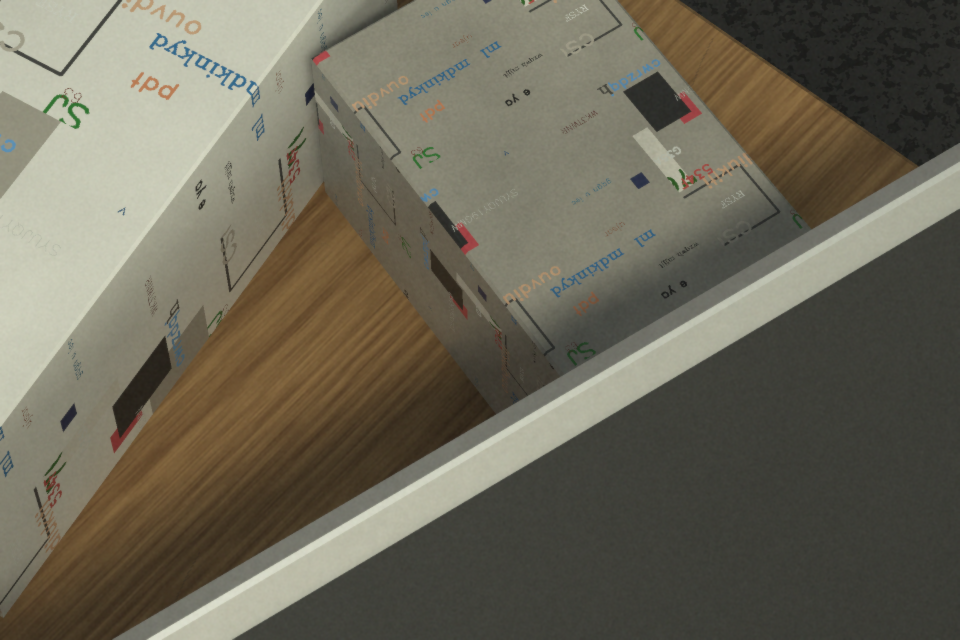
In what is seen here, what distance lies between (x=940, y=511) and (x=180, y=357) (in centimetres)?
22.5

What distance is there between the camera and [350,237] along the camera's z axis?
2.829 ft

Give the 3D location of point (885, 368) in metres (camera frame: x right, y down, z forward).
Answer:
(0.082, 0.010, 0.673)

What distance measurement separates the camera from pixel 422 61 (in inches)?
31.95

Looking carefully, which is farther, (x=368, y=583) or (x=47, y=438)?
(x=47, y=438)

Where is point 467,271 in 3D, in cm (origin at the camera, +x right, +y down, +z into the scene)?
(-0.3, -1.2, 79.1)

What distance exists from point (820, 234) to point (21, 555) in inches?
9.42

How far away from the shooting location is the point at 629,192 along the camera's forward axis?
2.600ft

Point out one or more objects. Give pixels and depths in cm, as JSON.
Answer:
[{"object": "box", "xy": [535, 179], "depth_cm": 79.5}]

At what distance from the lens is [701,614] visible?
0.673m

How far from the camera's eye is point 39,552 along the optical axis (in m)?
0.812

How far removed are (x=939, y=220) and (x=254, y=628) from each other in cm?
16.1

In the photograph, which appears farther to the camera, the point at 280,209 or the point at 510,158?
the point at 280,209

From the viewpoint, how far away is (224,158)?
79.9 centimetres

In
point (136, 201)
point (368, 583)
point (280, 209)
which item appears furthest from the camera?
point (280, 209)

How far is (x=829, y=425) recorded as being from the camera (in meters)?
0.672

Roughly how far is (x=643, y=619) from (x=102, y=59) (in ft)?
0.719

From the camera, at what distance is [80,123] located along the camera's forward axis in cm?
79.2
